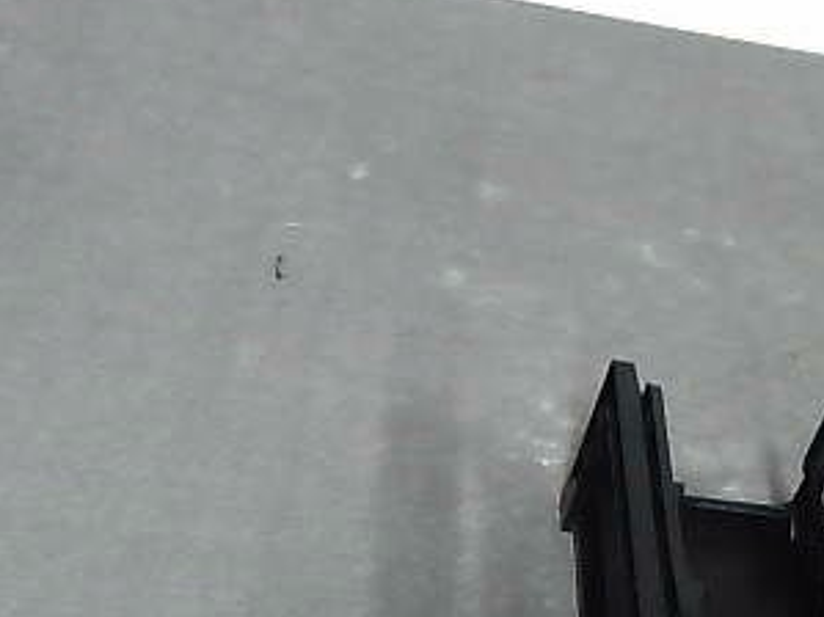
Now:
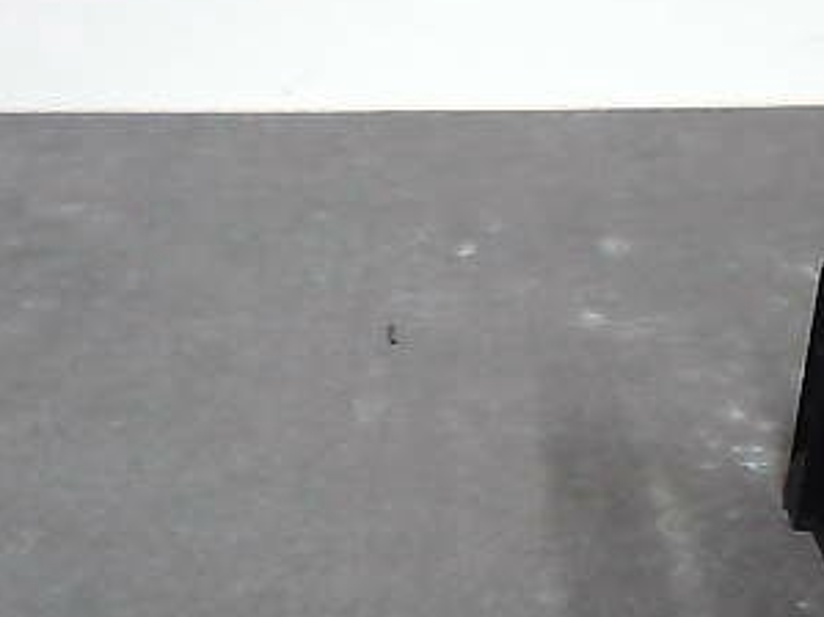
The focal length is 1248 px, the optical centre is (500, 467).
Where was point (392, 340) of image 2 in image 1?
[279, 273]
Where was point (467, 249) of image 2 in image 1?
[360, 170]
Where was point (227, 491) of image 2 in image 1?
[121, 424]
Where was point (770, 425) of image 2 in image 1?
[569, 424]
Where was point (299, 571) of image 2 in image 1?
[173, 515]
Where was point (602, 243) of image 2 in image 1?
[480, 185]
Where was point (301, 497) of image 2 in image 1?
[182, 440]
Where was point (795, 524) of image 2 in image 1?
[562, 526]
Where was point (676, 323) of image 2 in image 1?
[522, 295]
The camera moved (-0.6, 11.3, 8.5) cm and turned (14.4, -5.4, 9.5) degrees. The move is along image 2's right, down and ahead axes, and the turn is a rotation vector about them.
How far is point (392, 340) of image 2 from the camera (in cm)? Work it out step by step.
In image 1: (279, 273)
Lens distortion: small
With the camera's turn undone = (279, 273) rotated by (-14.4, 5.4, -9.5) degrees = (397, 617)
Disparity in y = 617 - 340 = 277 px
Pixels from centre = 617 - 467 = 150 px
Depth = (focal length × move down - pixels from centre × move ahead) / disparity = (1248 × 11.3 - 150 × 8.5) / 277 = (14102.4 - 1275) / 277 = 12827.4 / 277 = 46.3 cm
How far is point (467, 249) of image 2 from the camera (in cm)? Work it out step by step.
In image 1: (360, 170)
Lens distortion: small
With the camera's turn undone = (360, 170) rotated by (-14.4, 5.4, -9.5) degrees = (460, 505)
Disparity in y = 505 - 249 = 256 px
Pixels from centre = 505 - 467 = 38 px
Depth = (focal length × move down - pixels from centre × move ahead) / disparity = (1248 × 11.3 - 38 × 8.5) / 256 = (14102.4 - 323) / 256 = 13779.4 / 256 = 53.8 cm
